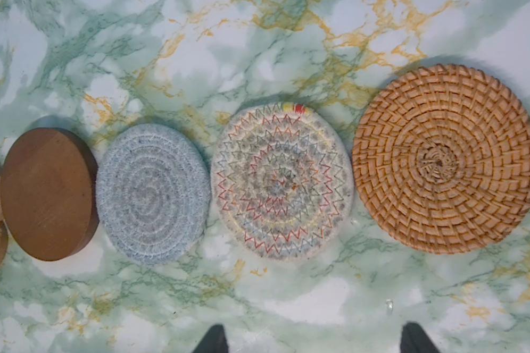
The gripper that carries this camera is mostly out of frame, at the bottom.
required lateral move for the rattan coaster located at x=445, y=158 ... Right
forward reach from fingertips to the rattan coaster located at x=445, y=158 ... 123 mm
